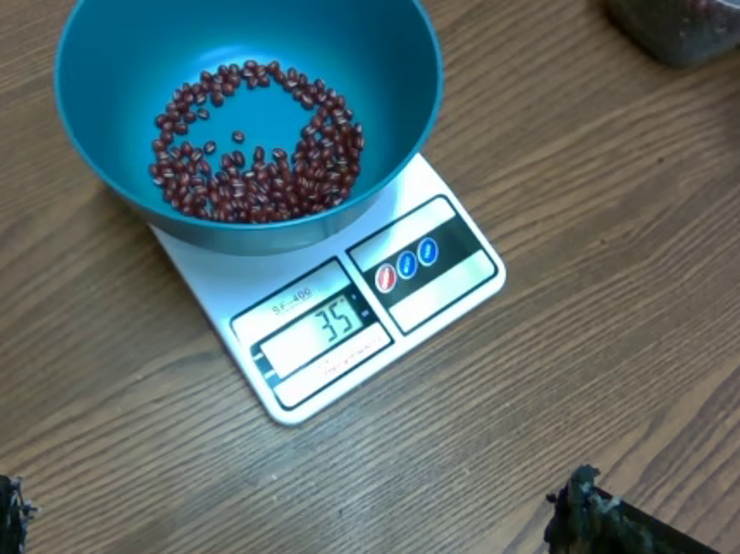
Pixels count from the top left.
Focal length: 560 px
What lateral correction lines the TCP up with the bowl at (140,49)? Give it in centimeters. left 8.0 cm
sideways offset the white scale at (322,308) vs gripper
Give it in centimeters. right 1.4 cm
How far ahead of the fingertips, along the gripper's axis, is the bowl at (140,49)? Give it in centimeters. 24.3 cm
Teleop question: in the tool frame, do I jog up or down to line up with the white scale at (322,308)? down
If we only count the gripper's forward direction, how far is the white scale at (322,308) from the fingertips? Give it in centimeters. 19.3 cm
